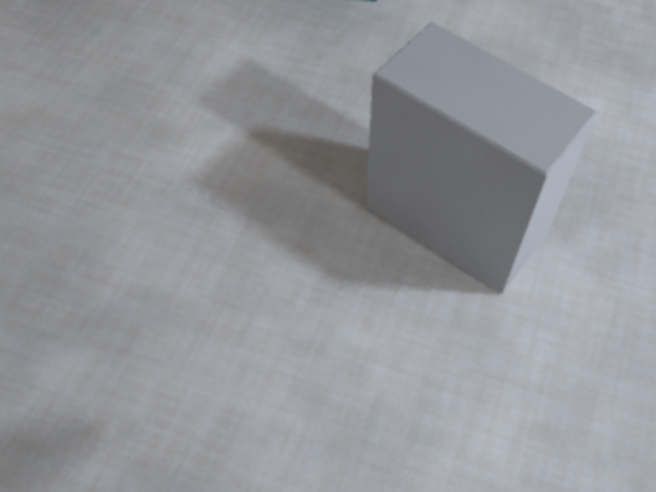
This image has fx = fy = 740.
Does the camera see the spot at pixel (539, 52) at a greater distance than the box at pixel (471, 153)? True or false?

true

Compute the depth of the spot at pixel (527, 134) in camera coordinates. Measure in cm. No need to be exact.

approximately 22 centimetres

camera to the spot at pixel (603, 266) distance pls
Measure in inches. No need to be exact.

approximately 11 inches

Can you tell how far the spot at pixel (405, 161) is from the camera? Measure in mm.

approximately 259 millimetres

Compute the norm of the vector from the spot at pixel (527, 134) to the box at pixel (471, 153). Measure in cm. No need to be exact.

approximately 2 centimetres

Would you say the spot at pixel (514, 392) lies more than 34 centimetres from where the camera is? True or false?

false

